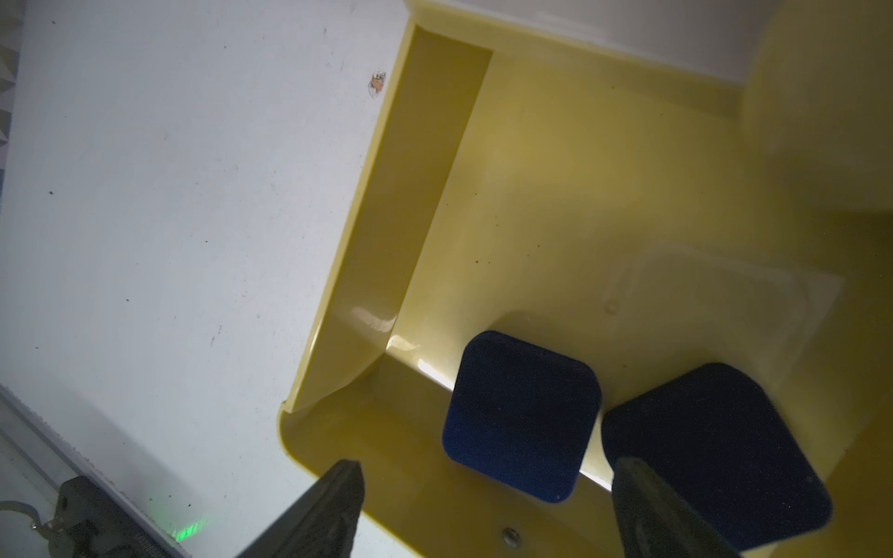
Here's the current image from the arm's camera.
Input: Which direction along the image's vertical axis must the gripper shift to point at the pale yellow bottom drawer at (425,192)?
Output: To point right at the pale yellow bottom drawer at (425,192), the image-frame shift for the gripper is up.
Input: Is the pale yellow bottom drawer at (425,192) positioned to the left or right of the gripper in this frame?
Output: Relative to my fingers, the pale yellow bottom drawer at (425,192) is on my left.
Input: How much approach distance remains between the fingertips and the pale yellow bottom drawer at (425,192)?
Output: The forward distance from the fingertips along the gripper's pointing direction to the pale yellow bottom drawer at (425,192) is 85 millimeters.
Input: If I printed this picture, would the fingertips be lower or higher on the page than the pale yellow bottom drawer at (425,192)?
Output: In the picture, the fingertips appear lower than the pale yellow bottom drawer at (425,192).
